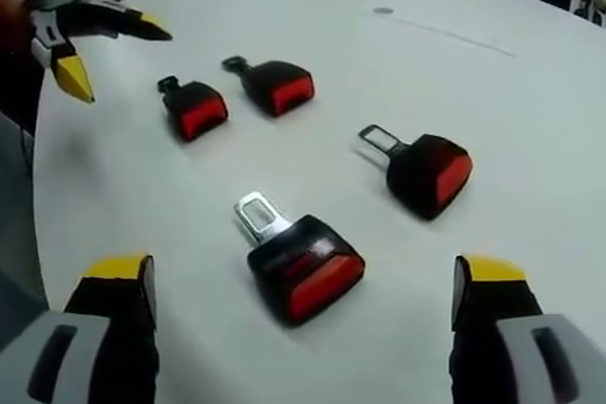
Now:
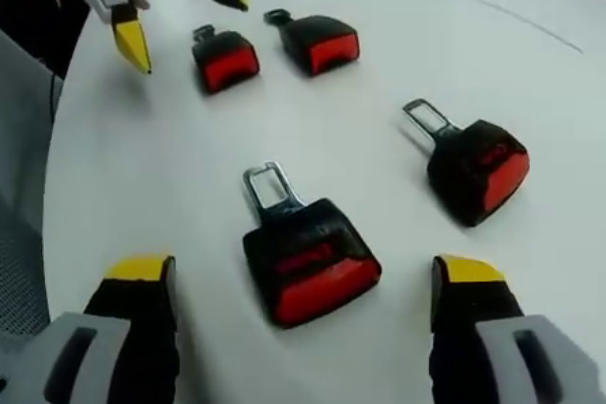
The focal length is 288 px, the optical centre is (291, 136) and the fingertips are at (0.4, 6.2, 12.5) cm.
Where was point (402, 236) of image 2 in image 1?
[374, 235]
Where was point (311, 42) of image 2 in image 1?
[272, 87]
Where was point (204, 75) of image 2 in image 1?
[180, 125]
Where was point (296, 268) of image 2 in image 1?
[297, 270]
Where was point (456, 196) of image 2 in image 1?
[414, 197]
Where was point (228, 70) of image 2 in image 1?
[201, 118]
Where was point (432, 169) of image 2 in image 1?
[390, 179]
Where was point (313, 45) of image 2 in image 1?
[274, 89]
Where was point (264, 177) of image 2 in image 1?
[252, 207]
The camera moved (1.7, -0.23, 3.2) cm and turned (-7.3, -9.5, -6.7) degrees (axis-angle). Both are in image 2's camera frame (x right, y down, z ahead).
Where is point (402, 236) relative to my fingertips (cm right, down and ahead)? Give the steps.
Same point in image 1: (374, 235)
Lens distortion: large, but it mostly cancels out here
Without the rotation = (374, 235) rotated by (7.3, 9.5, 6.7) degrees = (414, 212)
Disparity in y = 212 - 236 = -24 px
Pixels from centre = 212 - 136 = 76 px
Depth = (focal length * move down - pixels from centre * move ahead) / disparity = (288 * (-0.23) - 76 * 3.2) / (-24) = (-66.24 - 243.2) / (-24) = -309.44 / (-24) = 12.9 cm
Right of the camera ~ 5.5 cm
Down from the camera ~ 4.9 cm
Offset = (right, down, depth) - fingertips = (5.5, 4.9, 12.9) - (0.4, 6.2, 12.5) = (5.1, -1.3, 0.4) cm
Is that point where the fingertips would close? no
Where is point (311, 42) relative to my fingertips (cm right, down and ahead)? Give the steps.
Same point in image 1: (272, 87)
Lens distortion: small
Without the rotation = (272, 87) rotated by (7.3, 9.5, 6.7) degrees = (328, 49)
Disparity in x = 328 - 311 = 17 px
Pixels from centre = 328 - 291 = 37 px
Depth = (focal length * move right - pixels from centre * move ahead) / disparity = (288 * 1.7 - 37 * 3.2) / 17 = (489.6 - 118.4) / 17 = 371.2 / 17 = 21.8 cm
Right of the camera ~ 1.5 cm
Down from the camera ~ -7.4 cm
Offset = (right, down, depth) - fingertips = (1.5, -7.4, 21.8) - (0.4, 6.2, 12.5) = (1.1, -13.6, 9.3) cm
Is that point where the fingertips would close? no
